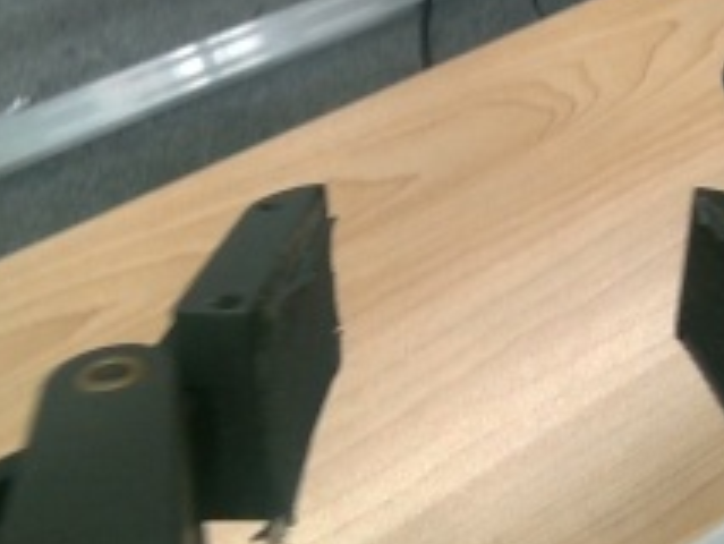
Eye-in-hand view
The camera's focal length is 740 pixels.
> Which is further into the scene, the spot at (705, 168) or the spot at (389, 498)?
the spot at (705, 168)
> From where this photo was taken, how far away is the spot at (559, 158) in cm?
approximately 31 centimeters
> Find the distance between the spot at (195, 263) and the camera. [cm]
approximately 30 centimeters
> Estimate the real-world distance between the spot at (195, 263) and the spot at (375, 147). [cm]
approximately 9 centimeters
